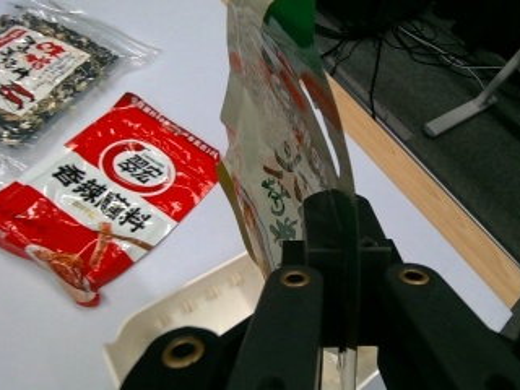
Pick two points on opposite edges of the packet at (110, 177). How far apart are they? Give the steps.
Actual size ≈ 20.7 cm
Opposite edges: (27, 259), (169, 120)
Size in the image = √((169 − 27)² + (259 − 120)²) = 199 px
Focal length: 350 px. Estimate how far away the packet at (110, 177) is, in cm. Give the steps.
Distance from the camera = focal length × actual size ÷ size in the image = 350 × 20.7 ÷ 199 = 36.4 cm
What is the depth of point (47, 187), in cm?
34.9
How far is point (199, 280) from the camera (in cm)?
30.5
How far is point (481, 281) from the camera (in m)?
0.433
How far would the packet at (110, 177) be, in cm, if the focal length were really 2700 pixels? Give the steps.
Distance from the camera = focal length × actual size ÷ size in the image = 2700 × 20.7 ÷ 199 = 280.9 cm
